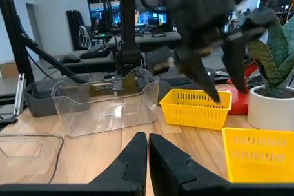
- Robot, how far forward along the gripper's axis is the white plant pot at 276,109 from your fingertips, in centimetres? No need to be exact.
- Approximately 29 cm.
- gripper has to go right for the white plant pot at 276,109?
- yes
